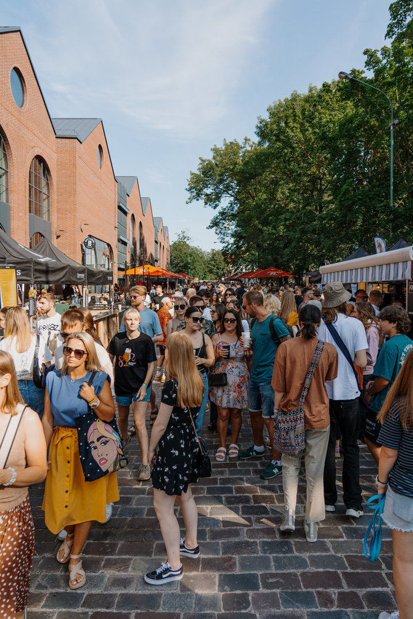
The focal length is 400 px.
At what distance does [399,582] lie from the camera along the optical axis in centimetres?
225

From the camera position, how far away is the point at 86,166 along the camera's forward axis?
31.1m

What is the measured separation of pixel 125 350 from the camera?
15.0 feet

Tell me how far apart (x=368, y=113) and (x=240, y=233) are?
15314 mm

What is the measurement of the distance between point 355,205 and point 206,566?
19.5 m

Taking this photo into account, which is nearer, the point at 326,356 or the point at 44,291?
the point at 326,356

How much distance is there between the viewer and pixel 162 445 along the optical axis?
2.89 meters

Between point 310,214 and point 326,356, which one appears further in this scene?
point 310,214

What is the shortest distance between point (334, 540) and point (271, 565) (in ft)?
2.14

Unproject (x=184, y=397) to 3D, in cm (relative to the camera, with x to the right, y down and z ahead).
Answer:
(-15, 61, 279)

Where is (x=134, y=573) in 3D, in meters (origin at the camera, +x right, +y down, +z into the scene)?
(-0.53, 1.95, 2.97)

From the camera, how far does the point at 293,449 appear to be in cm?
331

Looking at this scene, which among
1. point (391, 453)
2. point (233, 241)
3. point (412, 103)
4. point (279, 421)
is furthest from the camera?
point (233, 241)

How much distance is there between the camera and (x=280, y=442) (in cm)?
336

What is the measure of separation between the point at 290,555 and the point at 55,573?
1786mm

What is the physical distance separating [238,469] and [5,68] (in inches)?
889

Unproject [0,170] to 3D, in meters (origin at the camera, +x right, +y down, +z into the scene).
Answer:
(-10.08, -6.78, 19.67)

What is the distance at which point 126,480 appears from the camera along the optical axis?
14.8 feet

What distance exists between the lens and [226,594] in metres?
2.75

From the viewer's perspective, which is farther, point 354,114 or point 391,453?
point 354,114

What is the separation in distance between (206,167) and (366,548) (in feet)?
116

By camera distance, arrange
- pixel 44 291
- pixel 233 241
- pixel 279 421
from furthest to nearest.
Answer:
pixel 233 241, pixel 44 291, pixel 279 421

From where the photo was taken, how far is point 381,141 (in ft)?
65.3
